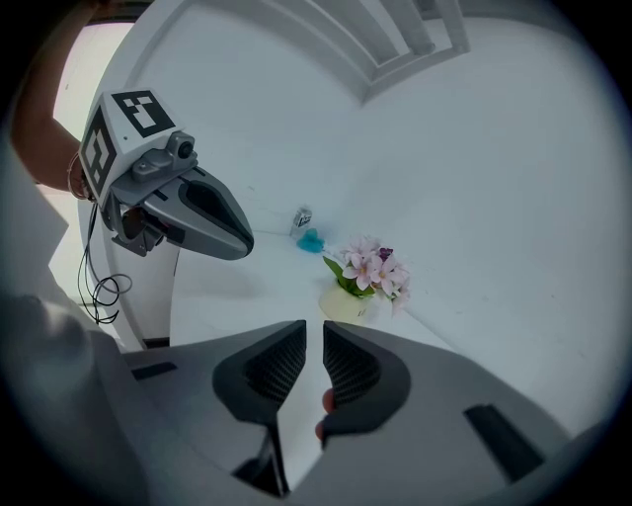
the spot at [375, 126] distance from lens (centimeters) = 55
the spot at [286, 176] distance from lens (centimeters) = 61
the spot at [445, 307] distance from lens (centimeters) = 37
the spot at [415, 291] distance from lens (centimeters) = 46
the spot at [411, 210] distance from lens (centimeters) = 48
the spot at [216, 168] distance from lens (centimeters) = 45
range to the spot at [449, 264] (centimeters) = 38
